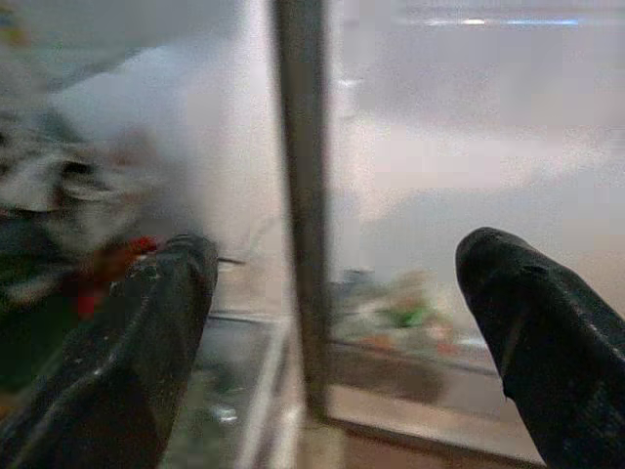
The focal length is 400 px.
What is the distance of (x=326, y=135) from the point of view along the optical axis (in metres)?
0.406

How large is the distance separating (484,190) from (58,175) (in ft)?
1.346

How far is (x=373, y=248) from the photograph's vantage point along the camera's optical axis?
0.480 metres

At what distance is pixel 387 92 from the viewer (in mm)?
370

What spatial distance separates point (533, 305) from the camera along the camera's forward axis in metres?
0.071

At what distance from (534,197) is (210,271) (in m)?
0.391

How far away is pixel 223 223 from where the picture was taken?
508mm

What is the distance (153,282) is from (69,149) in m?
0.381

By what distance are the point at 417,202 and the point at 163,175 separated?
29.2 cm

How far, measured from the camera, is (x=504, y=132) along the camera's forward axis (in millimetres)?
367

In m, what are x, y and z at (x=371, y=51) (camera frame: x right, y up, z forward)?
(0.051, 0.160, 0.352)

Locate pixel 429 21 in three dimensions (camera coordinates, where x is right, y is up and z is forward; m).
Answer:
(0.095, 0.173, 0.328)

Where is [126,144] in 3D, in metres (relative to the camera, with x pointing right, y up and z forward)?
(-0.210, 0.101, 0.453)

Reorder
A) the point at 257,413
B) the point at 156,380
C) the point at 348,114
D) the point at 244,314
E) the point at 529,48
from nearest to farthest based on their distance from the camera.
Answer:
1. the point at 156,380
2. the point at 529,48
3. the point at 348,114
4. the point at 257,413
5. the point at 244,314

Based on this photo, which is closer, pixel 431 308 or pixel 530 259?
pixel 530 259

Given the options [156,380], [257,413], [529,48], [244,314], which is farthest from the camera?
[244,314]

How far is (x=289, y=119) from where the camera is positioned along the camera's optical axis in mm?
414

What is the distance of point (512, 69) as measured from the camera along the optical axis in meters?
0.334

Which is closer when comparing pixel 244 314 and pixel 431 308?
pixel 431 308

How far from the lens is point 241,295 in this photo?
23.20 inches

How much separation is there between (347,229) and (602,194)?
25.5 centimetres

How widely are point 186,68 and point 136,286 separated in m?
0.385

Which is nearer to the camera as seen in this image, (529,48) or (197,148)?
(529,48)
